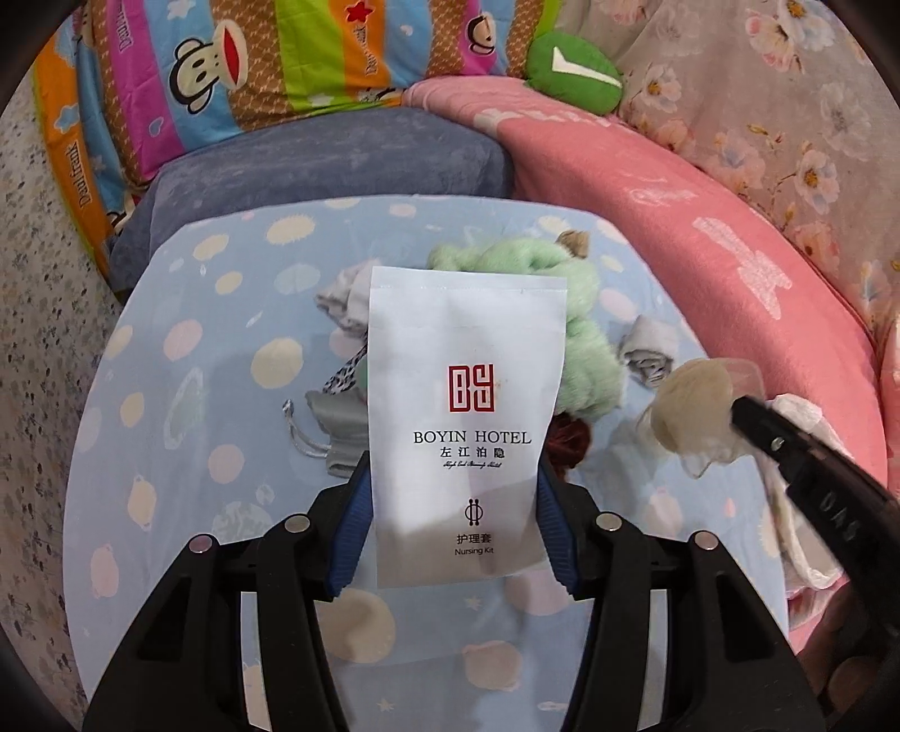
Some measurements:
Depth check: which is nearer the camera, the green fluffy cloth at pixel (592, 369) or the white plastic bag at pixel (464, 349)? Reply in plain English.
Pretty sure it's the white plastic bag.
Is the breadth of the white plastic bag at pixel (464, 349) smaller than 26mm? True or false?
False.
What's the distance between the green fluffy cloth at pixel (592, 369) and the white plastic bag at pixel (464, 349) (millimeters)? Reply in plain English.
Roughly 113mm.
